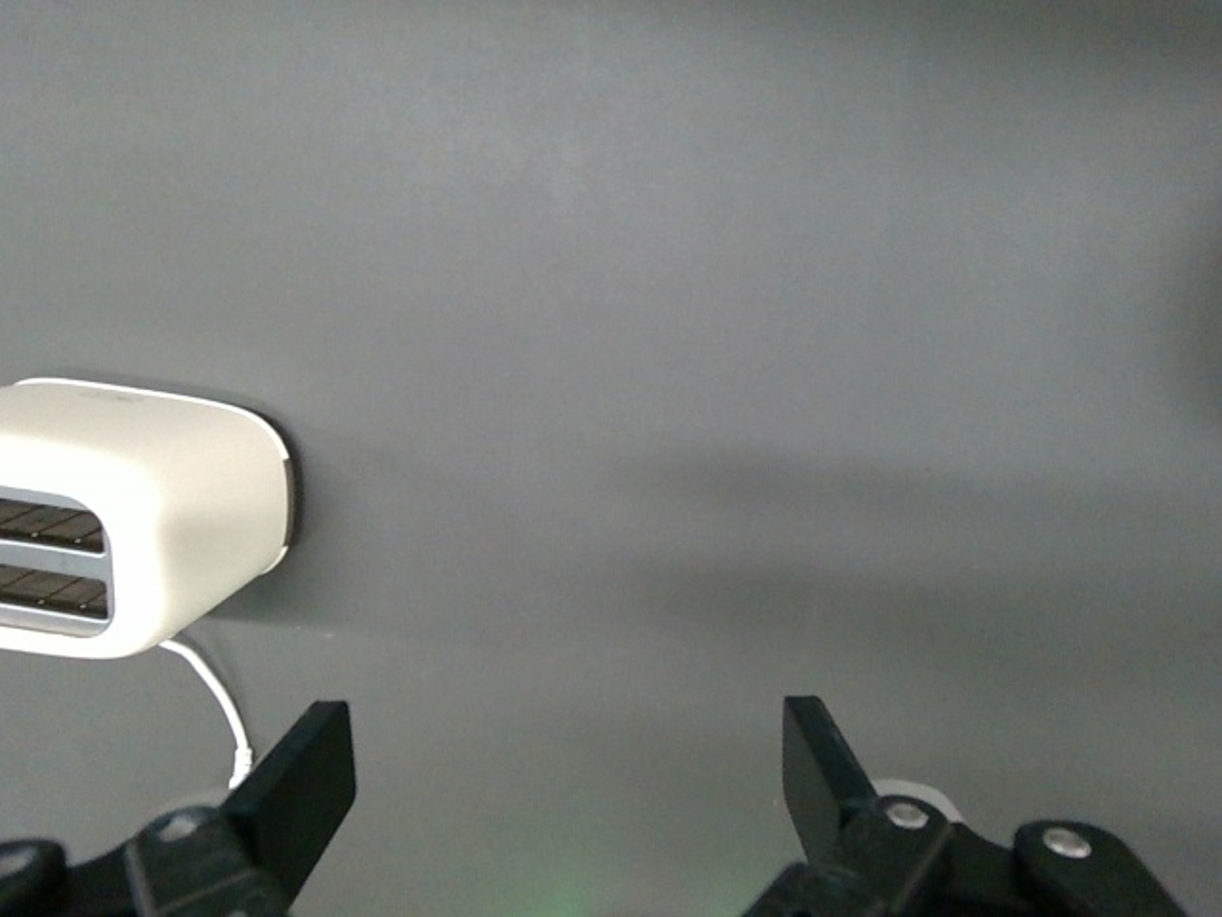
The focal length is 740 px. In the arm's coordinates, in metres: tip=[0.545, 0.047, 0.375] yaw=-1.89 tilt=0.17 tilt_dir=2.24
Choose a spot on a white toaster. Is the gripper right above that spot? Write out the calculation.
White toaster: at (136, 514)
Where the gripper would land: (650, 434)
Offset right in the image ≈ -0.279 m
Offset up in the image ≈ -0.015 m
Image right, in the arm's axes = (cos(yaw), sin(yaw)) = (cos(-1.89), sin(-1.89)) = (-0.314, -0.949)
Image up, in the arm's axes = (-sin(yaw), cos(yaw)) = (0.949, -0.314)
Move = offset right × image right + offset up × image up = -0.279 × (-0.314, -0.949) + (-0.015) × (0.949, -0.314) = (0.073, 0.269) m
Goal = tip + move = (0.545, 0.047) + (0.073, 0.269) = (0.618, 0.316) m
Distance to move = √(0.073² + 0.269²) = 0.279 m
Lined up (within 0.02 m)? 0.279 ≥ 0.02, so no
